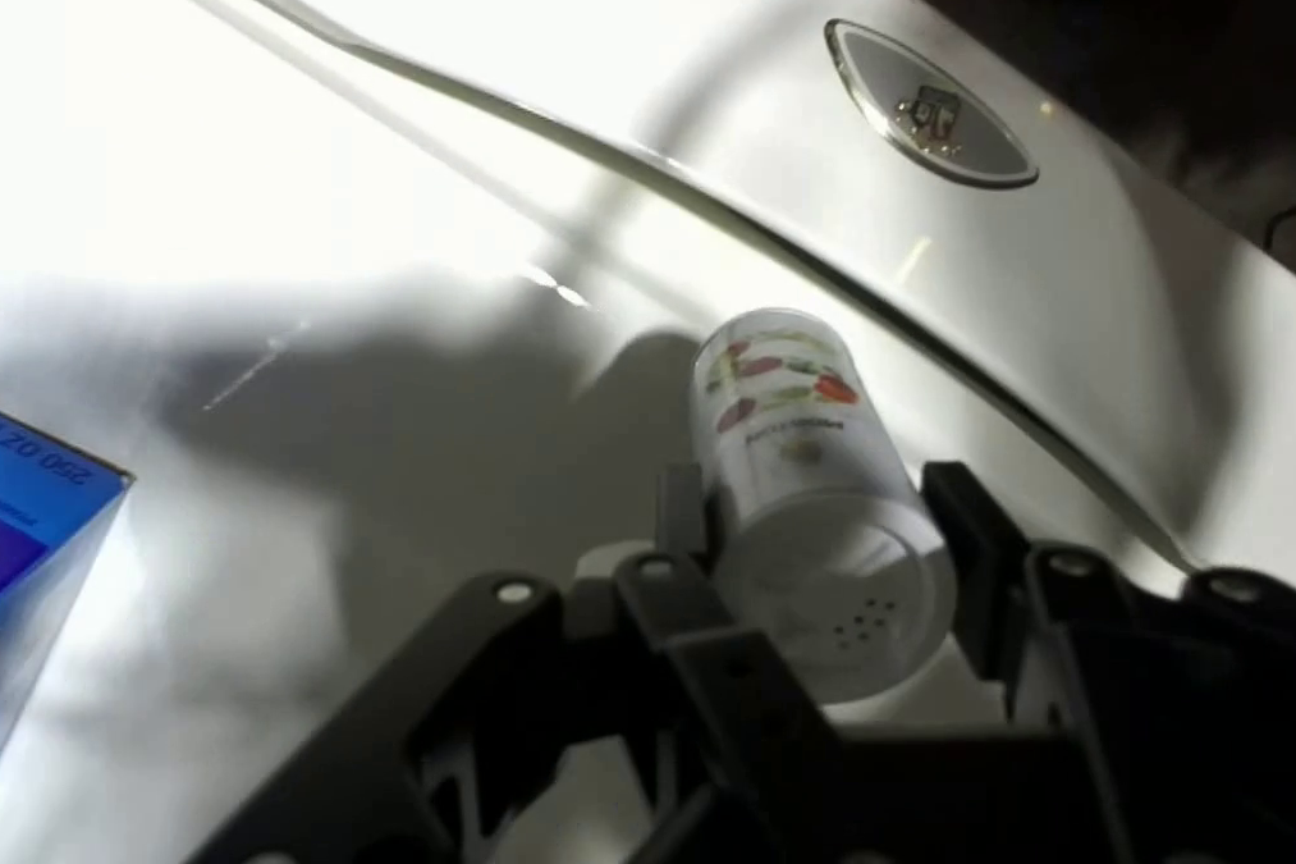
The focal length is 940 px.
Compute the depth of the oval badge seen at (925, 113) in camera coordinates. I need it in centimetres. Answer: Around 36.6 centimetres
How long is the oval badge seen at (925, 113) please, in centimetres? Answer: Around 9.8 centimetres
